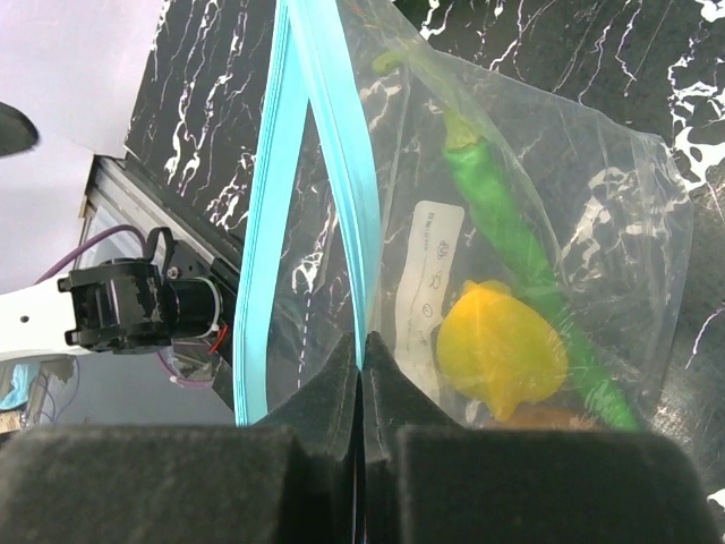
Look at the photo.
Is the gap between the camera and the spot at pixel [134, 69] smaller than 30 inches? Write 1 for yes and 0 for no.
1
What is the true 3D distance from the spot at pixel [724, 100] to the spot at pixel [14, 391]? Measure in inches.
35.3 inches
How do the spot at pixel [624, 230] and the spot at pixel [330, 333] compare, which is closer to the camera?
the spot at pixel [624, 230]
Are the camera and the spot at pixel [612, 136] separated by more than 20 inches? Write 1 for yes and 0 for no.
0
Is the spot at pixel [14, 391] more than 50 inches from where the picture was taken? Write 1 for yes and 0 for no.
0
